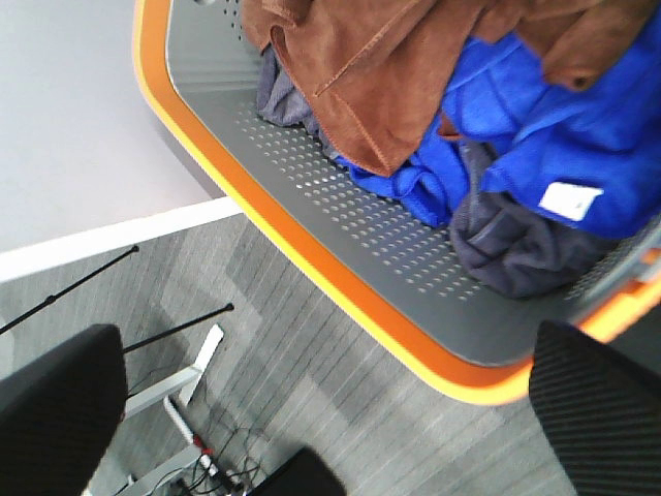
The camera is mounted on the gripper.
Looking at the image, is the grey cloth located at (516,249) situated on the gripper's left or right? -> right
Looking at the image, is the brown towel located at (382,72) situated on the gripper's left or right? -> right
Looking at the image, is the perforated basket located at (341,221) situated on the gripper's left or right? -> right
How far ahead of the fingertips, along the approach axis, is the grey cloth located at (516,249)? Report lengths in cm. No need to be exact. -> approx. 21 centimetres
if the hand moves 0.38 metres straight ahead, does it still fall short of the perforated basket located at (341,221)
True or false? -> false
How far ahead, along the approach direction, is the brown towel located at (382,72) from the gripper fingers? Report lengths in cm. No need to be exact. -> approx. 27 centimetres
